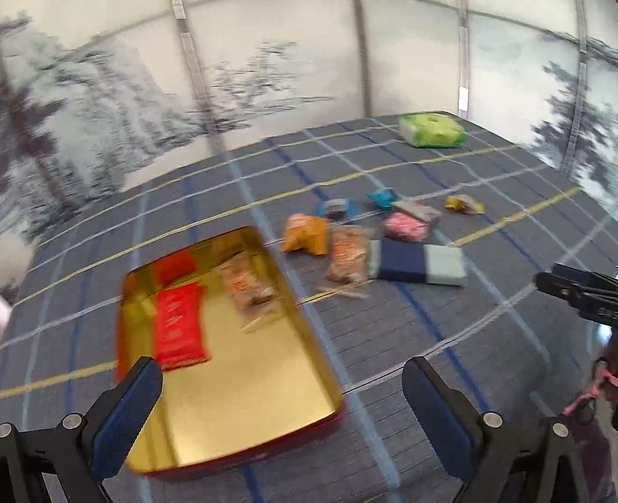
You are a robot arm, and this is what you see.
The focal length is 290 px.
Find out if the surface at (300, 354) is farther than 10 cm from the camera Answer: yes
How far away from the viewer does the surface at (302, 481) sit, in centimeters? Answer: 17.0 cm
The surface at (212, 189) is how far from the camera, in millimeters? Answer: 518 mm
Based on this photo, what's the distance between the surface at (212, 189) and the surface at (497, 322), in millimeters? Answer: 506 mm
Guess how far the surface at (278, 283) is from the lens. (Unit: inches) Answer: 11.5 in
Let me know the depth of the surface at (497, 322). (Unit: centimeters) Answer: 25.6 cm
